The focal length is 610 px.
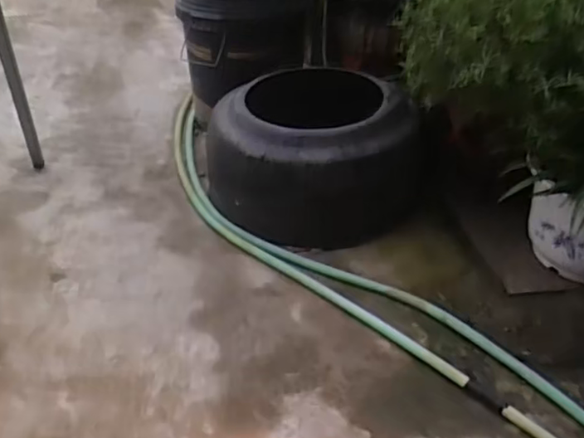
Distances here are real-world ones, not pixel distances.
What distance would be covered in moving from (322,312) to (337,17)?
886 millimetres

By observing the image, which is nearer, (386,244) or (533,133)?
(533,133)

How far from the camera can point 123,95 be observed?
198.9 cm

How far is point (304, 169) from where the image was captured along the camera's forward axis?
4.035ft

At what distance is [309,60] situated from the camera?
75.19 inches

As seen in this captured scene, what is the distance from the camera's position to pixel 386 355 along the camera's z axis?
108.7 cm

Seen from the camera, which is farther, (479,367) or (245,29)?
(245,29)

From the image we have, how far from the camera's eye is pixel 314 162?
4.020 ft

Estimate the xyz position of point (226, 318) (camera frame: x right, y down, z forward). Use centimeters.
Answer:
(-12.4, 18.6, 114.7)

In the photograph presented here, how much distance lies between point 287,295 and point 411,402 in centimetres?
32.6

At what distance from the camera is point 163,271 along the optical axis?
1.251 m

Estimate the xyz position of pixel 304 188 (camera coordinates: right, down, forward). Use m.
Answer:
(0.025, -0.062, 1.246)

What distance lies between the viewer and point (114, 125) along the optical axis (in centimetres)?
178.2

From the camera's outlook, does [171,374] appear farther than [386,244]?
No

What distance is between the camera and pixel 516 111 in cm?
109.2

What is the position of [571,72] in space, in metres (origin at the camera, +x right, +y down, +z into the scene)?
(0.482, -0.252, 1.047)

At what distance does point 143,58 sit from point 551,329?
1.787 m

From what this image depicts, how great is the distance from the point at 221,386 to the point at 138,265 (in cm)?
37.2

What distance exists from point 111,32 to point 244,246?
5.135ft

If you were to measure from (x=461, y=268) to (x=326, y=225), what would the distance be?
0.957 feet

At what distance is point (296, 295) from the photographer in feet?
3.959

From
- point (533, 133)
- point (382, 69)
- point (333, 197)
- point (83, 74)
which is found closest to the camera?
point (533, 133)

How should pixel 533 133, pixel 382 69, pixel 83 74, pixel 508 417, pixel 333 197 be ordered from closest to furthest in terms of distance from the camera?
pixel 508 417 < pixel 533 133 < pixel 333 197 < pixel 382 69 < pixel 83 74
